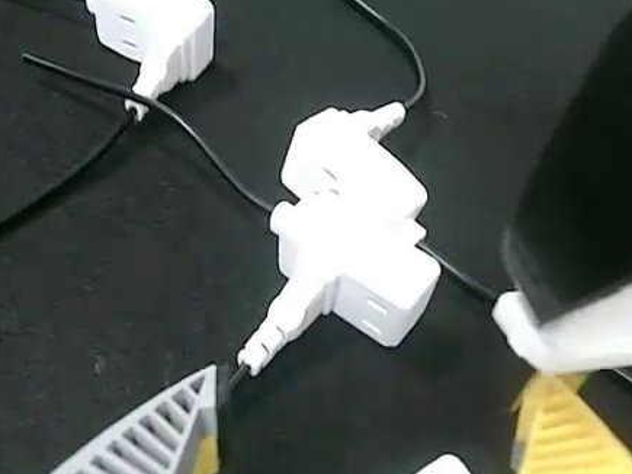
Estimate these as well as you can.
Is the spot at pixel (311, 381) nearer than 470mm to the camera or not? Answer: Yep.
Is the spot at pixel (388, 163) less than 300mm from the camera? Answer: Yep.
How much farther into the scene does the spot at pixel (372, 237) lie than the spot at pixel (602, 242)? Answer: 133mm.
